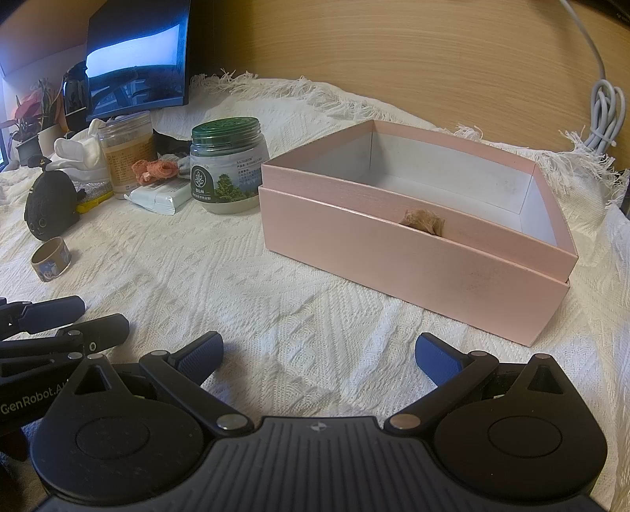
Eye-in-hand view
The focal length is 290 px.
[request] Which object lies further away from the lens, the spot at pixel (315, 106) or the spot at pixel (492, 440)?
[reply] spot at pixel (315, 106)
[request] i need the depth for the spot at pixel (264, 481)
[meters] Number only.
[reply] 0.039
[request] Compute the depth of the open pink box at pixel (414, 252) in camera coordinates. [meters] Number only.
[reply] 0.155
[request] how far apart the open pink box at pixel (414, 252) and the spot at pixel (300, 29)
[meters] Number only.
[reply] 0.431
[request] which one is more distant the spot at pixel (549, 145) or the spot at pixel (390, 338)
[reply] spot at pixel (549, 145)
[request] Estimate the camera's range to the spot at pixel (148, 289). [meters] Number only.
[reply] 0.184
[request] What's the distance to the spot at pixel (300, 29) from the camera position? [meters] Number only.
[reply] 0.355
